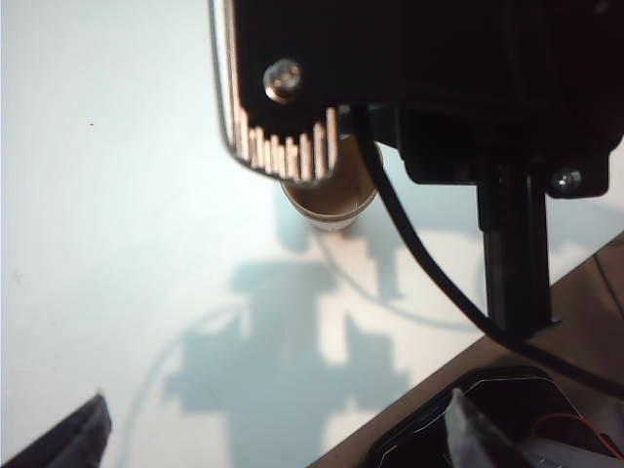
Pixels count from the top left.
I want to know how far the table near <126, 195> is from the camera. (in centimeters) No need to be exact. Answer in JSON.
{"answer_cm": 42}
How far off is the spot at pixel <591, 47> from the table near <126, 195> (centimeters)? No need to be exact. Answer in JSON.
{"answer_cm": 41}
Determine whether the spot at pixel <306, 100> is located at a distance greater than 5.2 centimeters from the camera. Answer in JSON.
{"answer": true}
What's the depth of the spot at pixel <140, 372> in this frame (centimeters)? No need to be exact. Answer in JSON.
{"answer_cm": 39}
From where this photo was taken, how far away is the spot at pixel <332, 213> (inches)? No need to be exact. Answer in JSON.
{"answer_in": 16}
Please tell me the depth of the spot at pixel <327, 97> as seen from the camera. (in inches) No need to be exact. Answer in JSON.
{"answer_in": 3}
